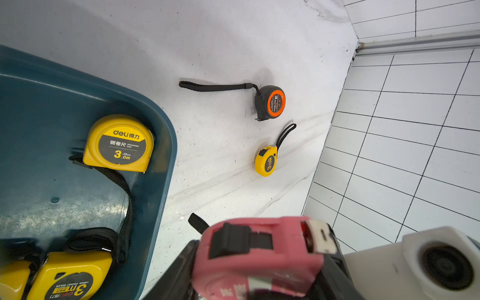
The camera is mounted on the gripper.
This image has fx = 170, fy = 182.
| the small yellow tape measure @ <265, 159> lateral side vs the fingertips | Right |
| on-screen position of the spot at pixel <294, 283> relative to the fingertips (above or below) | Below |
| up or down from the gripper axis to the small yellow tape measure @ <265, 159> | Down |
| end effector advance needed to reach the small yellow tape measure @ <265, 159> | 9 inches |
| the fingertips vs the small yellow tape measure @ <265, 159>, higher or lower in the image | Lower |
